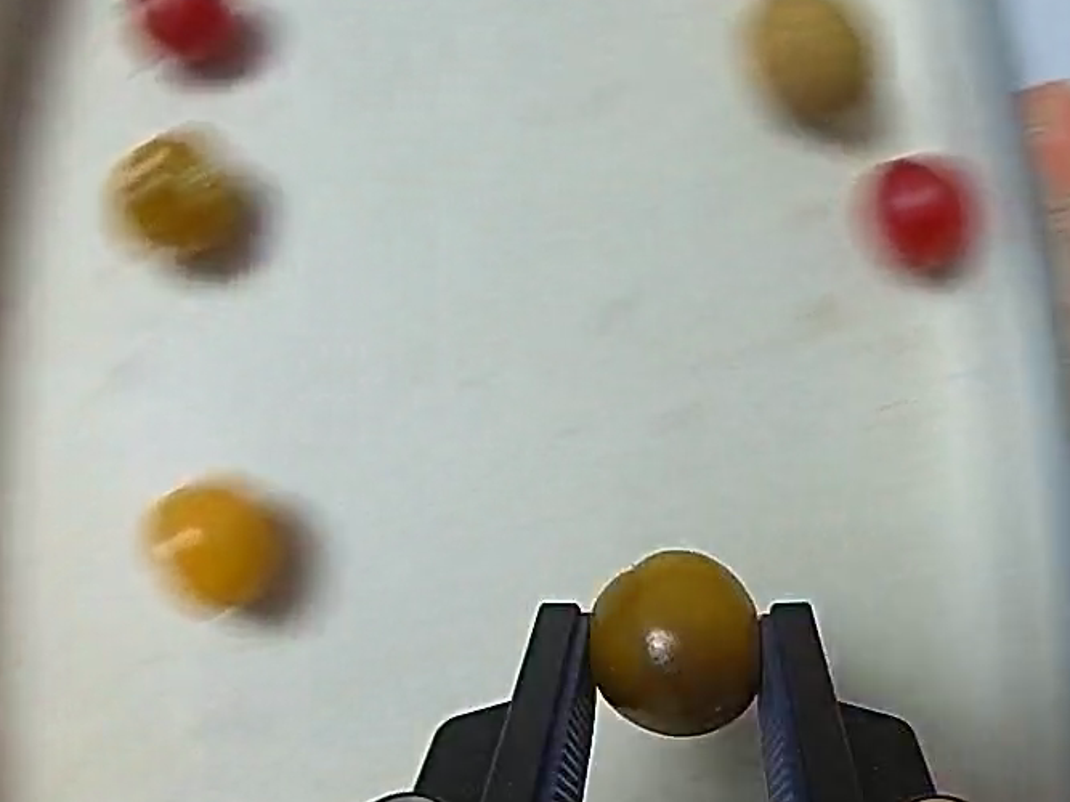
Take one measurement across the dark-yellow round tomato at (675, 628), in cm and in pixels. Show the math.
Real span ≈ 2.3 cm
Edges: (675, 549), (675, 737)
Apparent span = 737 − 549 = 188 px
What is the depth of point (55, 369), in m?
0.161
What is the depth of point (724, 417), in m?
0.182
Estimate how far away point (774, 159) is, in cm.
19.7
